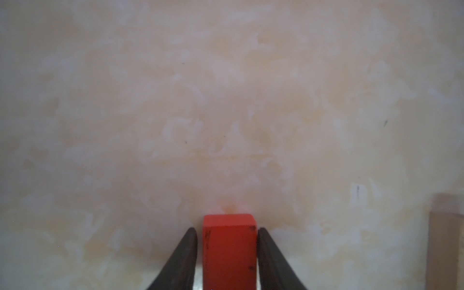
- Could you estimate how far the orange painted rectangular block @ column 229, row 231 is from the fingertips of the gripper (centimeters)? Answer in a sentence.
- Measured at the fingertips, my distance to the orange painted rectangular block @ column 229, row 231 is 1 centimeter.
